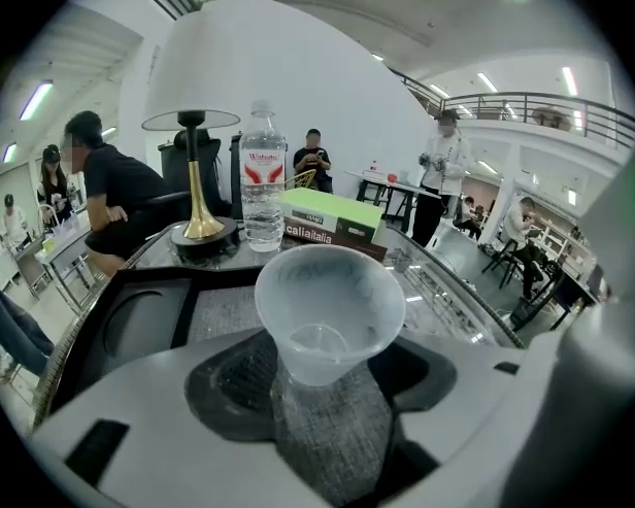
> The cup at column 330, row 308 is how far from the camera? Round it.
10 cm
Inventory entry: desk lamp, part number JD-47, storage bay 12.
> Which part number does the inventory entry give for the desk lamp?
The part number given for the desk lamp is JD-47.
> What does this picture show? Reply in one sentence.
A translucent plastic cup sits in front of a table holding a lamp, a water bottle and a box, with several people in a bright white room behind.
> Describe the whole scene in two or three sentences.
A wide-angle view looks across a table with a white-shaded lamp, a clear bottle, a green and brown box and a translucent cup. Behind it, people sit and stand around desks in a large white room with strip lights. A railed upper level is visible on the right.
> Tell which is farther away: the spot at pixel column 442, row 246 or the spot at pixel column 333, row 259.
the spot at pixel column 442, row 246
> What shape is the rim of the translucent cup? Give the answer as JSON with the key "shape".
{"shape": "round"}
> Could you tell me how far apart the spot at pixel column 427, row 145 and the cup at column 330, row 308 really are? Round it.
357 cm
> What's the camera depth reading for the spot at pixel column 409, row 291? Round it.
22 cm
